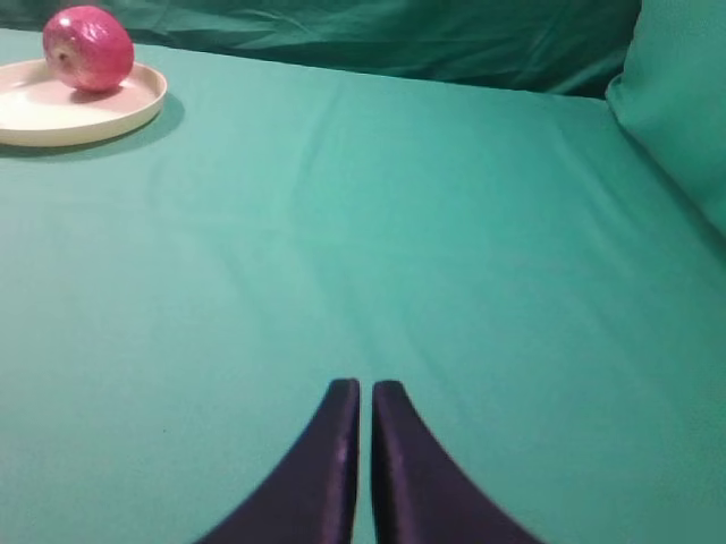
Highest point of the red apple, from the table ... 7.9 centimeters
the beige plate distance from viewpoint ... 53.5 centimeters
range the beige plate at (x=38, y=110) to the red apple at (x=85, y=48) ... 7.7 centimeters
